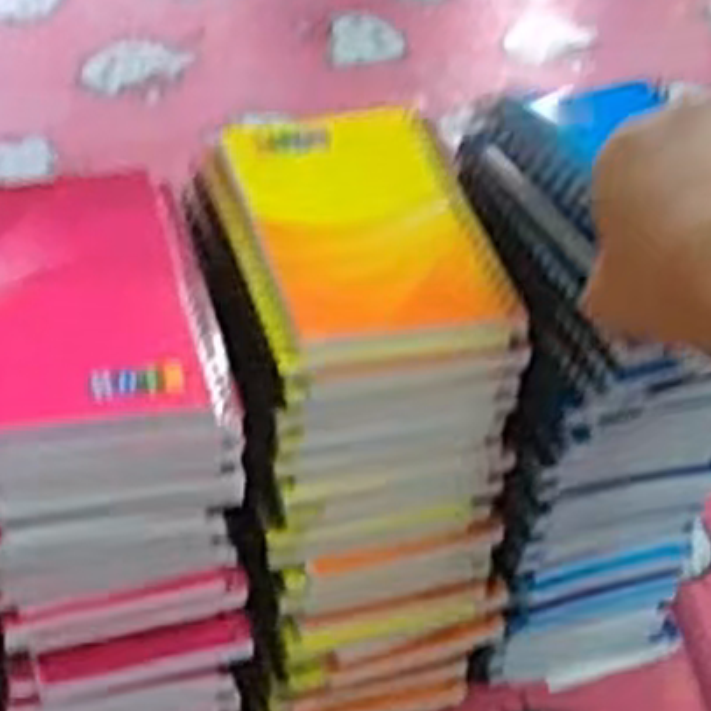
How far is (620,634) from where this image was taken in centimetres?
62.0

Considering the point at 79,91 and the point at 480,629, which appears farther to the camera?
the point at 79,91

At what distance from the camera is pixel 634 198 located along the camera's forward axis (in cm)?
40.1

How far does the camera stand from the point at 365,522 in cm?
50.9

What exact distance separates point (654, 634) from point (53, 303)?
12.89 inches

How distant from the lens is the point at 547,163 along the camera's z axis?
20.24 inches

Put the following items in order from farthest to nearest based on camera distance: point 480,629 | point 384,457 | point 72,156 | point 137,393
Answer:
point 72,156
point 480,629
point 384,457
point 137,393

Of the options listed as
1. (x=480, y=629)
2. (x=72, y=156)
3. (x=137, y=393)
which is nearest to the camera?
(x=137, y=393)

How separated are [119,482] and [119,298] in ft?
0.204

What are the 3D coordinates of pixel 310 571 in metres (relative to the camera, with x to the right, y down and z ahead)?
(-0.017, 0.082, 0.514)

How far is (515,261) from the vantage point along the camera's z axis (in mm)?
529

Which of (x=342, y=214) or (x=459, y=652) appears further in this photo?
(x=459, y=652)

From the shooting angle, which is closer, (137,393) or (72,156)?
(137,393)

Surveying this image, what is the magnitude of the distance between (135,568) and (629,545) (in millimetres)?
226

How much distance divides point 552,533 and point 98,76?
57.4 centimetres

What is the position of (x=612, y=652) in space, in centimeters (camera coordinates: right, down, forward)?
(11.9, 13.7, 62.2)

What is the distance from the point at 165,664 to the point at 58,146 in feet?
1.629

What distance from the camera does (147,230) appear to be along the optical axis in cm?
49.3

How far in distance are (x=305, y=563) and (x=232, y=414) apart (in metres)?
0.092

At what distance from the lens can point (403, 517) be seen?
51.7 cm

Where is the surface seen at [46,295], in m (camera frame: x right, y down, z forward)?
(-0.104, -0.020, 0.465)

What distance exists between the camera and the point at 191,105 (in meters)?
0.975

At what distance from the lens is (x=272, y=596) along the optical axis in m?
0.524
